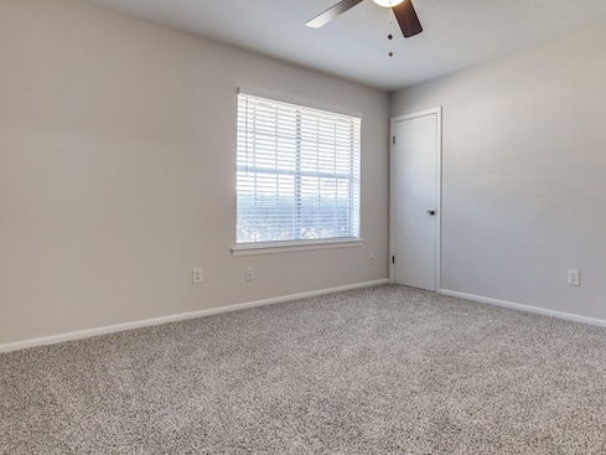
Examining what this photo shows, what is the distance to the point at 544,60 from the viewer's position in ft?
10.3

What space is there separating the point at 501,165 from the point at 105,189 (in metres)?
3.40

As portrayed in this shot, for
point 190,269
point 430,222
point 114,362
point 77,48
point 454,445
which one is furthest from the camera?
point 430,222

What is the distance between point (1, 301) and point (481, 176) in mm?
3979

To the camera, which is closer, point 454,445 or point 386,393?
point 454,445

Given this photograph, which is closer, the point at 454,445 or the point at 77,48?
the point at 454,445

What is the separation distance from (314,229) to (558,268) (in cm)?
225

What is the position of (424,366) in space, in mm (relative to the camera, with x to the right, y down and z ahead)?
(704, 801, 2158)

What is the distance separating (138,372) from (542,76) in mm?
3797

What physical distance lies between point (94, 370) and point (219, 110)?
7.15 ft

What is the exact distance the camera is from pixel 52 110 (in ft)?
8.51

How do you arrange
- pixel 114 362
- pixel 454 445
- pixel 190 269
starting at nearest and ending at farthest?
pixel 454 445, pixel 114 362, pixel 190 269

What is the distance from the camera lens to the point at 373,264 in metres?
4.48

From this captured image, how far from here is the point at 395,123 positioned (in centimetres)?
447

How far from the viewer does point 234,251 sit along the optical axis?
134 inches

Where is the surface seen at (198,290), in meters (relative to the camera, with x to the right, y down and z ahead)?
(-0.88, 0.53, 3.24)

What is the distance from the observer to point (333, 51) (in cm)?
338

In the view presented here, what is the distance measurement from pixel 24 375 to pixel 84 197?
117 cm

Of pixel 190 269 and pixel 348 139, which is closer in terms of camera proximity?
pixel 190 269

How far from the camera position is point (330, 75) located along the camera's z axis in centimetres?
399

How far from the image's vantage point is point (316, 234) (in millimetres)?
4002

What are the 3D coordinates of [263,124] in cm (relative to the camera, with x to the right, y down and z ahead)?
(-37, -97, 357)

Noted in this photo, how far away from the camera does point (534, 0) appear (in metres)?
2.47
